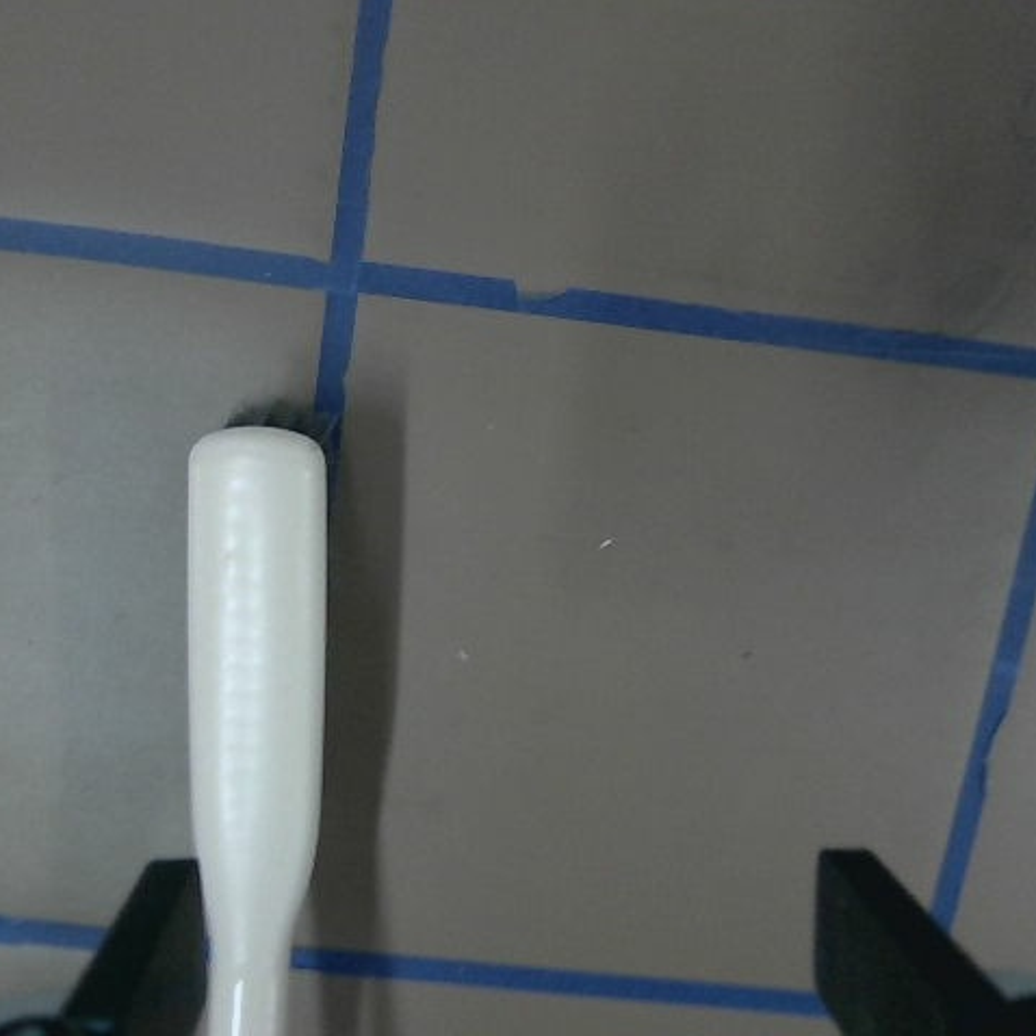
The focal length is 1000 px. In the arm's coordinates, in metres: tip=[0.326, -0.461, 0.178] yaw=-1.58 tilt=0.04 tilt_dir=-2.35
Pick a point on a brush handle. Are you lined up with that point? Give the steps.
Brush handle: at (256, 560)
Spot straight below the gripper: (455, 625)
Error right in the picture: about -0.057 m
Error up in the picture: about 0.032 m
Picture right, in the arm's axes = (cos(yaw), sin(yaw)) = (cos(-1.58), sin(-1.58)) = (-0.009, -1.000)
Picture up, in the arm's axes = (-sin(yaw), cos(yaw)) = (1.000, -0.009)
Move = error right * picture right + error up * picture up = -0.057 * (-0.009, -1.000) + 0.032 * (1.000, -0.009) = (0.033, 0.057) m
Target = tip + move = (0.326, -0.461) + (0.033, 0.057) = (0.359, -0.404) m
Distance to move = sqrt(0.033^2 + 0.057^2) = 0.066 m
Lined up (within 0.02 m)? 0.066 >= 0.02, so no
